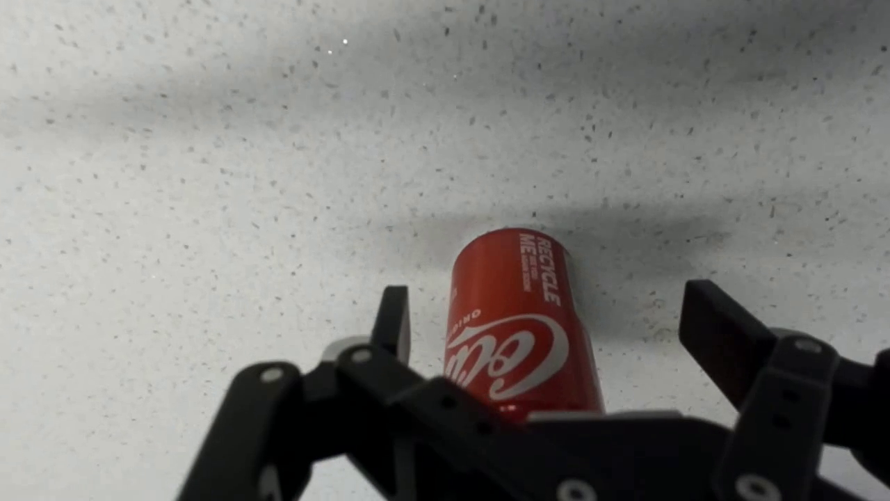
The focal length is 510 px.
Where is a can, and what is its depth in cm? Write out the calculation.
Location: (514, 307)
Edge pixels: (445, 342), (578, 314)
Size in pixels = √((578 - 445)² + (342 - 314)²) = 136 px
Real size ≈ 5.1 cm
Depth = focal length · real size / size in pixels = 510 · 5.1 / 136 = 19.1 cm
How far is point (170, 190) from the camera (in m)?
0.224
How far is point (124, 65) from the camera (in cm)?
19.2
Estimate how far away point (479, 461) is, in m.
0.076
